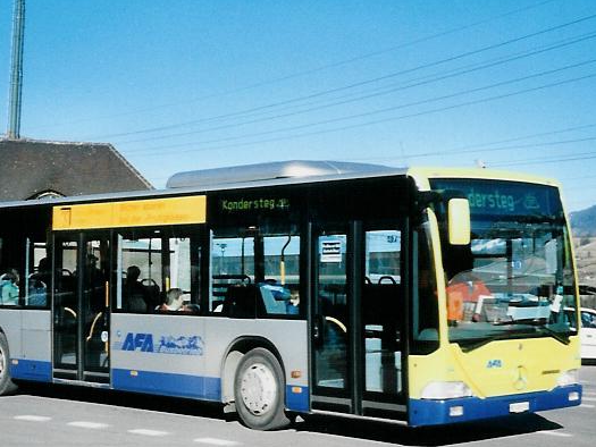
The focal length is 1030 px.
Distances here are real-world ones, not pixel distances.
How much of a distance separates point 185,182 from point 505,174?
5.01m

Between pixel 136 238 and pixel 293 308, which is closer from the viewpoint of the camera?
pixel 293 308

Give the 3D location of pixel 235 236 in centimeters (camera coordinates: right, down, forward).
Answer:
(-81, 17, 1349)

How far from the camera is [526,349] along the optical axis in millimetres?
11817

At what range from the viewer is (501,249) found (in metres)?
11.7

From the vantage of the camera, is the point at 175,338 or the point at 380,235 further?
the point at 175,338

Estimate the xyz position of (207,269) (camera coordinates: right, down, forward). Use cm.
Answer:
(-122, 62, 1390)

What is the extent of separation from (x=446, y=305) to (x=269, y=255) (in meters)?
2.80

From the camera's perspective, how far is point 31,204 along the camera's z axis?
1720cm

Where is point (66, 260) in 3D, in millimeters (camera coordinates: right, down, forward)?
(-3661, 583, 16352)

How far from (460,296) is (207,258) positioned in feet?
13.2

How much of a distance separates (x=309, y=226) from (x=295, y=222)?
25 centimetres

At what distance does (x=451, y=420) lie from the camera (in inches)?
433

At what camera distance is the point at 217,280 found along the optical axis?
13770 millimetres

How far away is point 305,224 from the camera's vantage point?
41.4ft

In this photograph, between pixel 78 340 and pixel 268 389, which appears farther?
pixel 78 340

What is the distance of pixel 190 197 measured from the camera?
14.3 meters

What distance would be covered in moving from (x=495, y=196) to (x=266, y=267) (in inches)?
121

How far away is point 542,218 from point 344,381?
10.0ft

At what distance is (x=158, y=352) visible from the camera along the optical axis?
14.6 m

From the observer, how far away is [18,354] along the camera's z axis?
1716 centimetres
